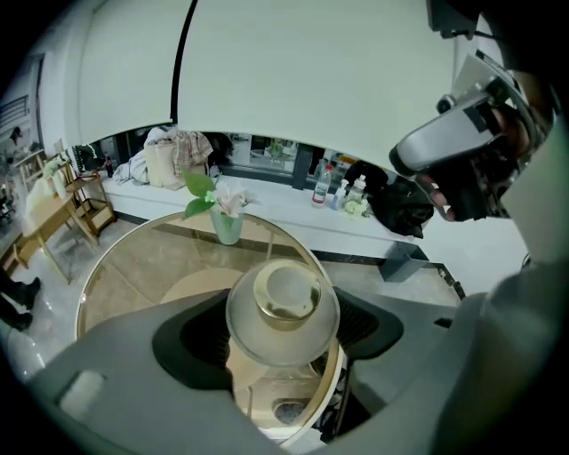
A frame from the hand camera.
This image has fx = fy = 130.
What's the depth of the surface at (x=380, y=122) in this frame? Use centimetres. 54 cm
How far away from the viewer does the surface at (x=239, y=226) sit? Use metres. 0.31 m
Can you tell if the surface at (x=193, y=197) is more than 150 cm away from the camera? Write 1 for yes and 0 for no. 0
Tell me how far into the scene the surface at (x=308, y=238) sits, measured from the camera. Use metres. 0.81 m
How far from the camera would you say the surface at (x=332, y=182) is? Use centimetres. 98 cm
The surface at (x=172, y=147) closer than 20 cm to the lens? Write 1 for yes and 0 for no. 0
